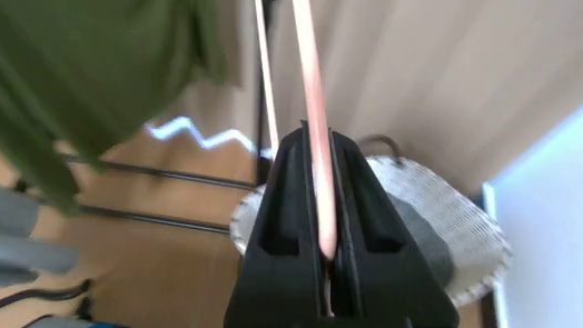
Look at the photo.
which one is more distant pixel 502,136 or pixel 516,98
Pixel 502,136
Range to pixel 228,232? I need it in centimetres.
Roughly 109 centimeters
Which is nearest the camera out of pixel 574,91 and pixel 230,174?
Pixel 574,91
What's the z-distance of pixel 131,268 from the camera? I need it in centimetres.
Roughly 101 centimeters
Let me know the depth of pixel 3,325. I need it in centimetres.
Roughly 92 centimeters
